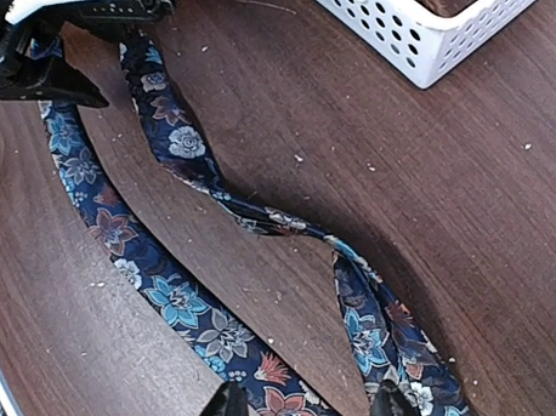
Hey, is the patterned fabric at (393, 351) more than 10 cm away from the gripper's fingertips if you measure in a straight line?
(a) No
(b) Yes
b
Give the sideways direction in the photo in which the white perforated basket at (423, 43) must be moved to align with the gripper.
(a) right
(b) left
b
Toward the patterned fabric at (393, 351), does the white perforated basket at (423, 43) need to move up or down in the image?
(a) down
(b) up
a
